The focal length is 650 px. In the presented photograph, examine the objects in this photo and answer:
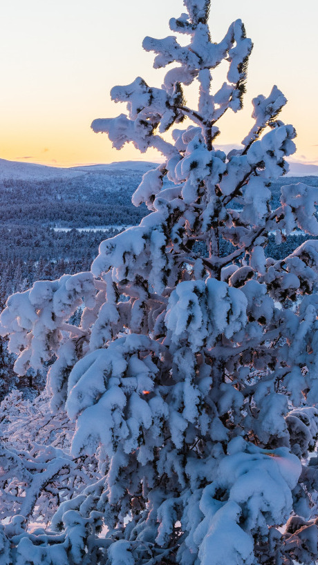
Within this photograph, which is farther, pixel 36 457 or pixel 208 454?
pixel 36 457

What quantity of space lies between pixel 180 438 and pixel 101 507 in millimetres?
1604

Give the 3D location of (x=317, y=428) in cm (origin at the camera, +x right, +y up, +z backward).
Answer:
(195, -180, -796)

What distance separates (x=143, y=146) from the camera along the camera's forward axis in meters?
7.31

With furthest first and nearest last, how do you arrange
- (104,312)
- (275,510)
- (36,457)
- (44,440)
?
(44,440) > (36,457) > (104,312) > (275,510)

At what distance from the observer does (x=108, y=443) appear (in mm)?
5463

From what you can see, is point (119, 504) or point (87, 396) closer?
point (87, 396)

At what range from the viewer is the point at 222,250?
750 cm

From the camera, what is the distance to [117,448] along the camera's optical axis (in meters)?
5.82

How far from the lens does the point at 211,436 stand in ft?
21.9

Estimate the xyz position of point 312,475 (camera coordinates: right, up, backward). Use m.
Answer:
(1.61, -2.03, -6.79)

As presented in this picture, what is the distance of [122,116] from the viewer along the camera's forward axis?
284 inches

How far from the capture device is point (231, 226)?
24.5 feet

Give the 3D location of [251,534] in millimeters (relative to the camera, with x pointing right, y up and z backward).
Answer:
(800, -2169, -5536)

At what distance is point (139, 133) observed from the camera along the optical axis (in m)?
7.19

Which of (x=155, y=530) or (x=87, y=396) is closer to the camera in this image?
(x=87, y=396)

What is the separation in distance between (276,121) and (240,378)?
9.26ft

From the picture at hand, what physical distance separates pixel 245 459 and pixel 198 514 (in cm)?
72

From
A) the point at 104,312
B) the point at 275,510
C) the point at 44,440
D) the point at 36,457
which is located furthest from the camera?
the point at 44,440

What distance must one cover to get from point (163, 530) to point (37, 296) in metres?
2.64

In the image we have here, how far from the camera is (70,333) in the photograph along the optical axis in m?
7.02

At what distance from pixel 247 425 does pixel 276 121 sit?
3.23 meters

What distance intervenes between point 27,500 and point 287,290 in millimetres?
4077
